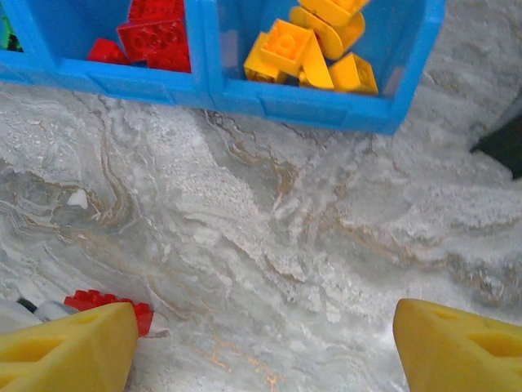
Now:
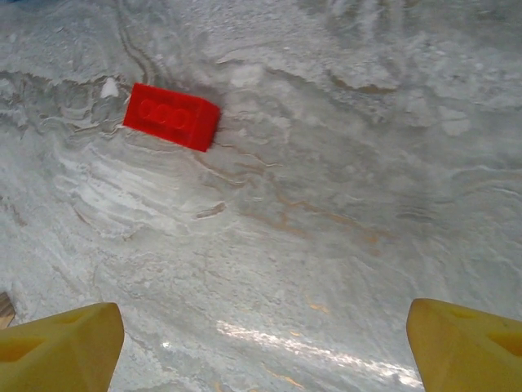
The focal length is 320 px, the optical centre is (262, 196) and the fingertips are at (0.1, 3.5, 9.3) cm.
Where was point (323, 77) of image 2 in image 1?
[261, 258]
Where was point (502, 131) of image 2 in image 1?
[355, 327]
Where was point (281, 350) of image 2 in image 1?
out of view
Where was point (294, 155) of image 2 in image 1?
[231, 307]
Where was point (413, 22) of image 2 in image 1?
[321, 243]
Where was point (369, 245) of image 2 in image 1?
[271, 385]
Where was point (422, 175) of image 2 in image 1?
[310, 343]
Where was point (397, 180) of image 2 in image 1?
[295, 342]
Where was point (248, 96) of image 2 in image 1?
[204, 252]
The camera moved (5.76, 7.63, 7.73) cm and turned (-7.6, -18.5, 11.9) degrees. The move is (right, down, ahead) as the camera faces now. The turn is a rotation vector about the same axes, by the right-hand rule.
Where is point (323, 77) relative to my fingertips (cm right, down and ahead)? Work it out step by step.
Same point in image 1: (261, 258)
Lens distortion: small
Corrected for the turn = (261, 258) rotated by (7.6, 18.5, -11.9) degrees = (376, 205)
Disparity in y = 205 - 77 = 128 px
Pixels from centre = 205 - 196 = 9 px
Depth = (focal length * move down - pixels from centre * move ahead) / disparity = (320 * 7.63 - 9 * 7.73) / 128 = (2441.6 - 69.57) / 128 = 2372.03 / 128 = 18.5 cm
Right of the camera = (x - centre x) * depth / focal length = (323 - 262) * 18.5 / 320 = 3.5 cm
Down from the camera = (y - centre y) * depth / focal length = (77 - 196) * 18.5 / 320 = -6.9 cm
Offset = (right, down, depth) - fingertips = (3.5, -6.9, 18.5) - (0.1, 3.5, 9.3) = (3.4, -10.4, 9.2) cm
Between the fingers? no
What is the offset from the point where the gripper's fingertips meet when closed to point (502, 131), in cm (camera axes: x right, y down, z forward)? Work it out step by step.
Same point in image 1: (355, 327)
Lens distortion: small
Corrected for the turn = (355, 327) rotated by (7.6, 18.5, -11.9) degrees = (501, 262)
Disparity in y = 262 - 131 = 131 px
Pixels from centre = 262 - 196 = 66 px
Depth = (focal length * move down - pixels from centre * move ahead) / disparity = (320 * 7.63 - 66 * 7.73) / 131 = (2441.6 - 510.18) / 131 = 1931.42 / 131 = 14.7 cm
Right of the camera ~ 11.2 cm
Down from the camera ~ -3.0 cm
Offset = (right, down, depth) - fingertips = (11.2, -3.0, 14.7) - (0.1, 3.5, 9.3) = (11.1, -6.5, 5.4) cm
Between the fingers? no
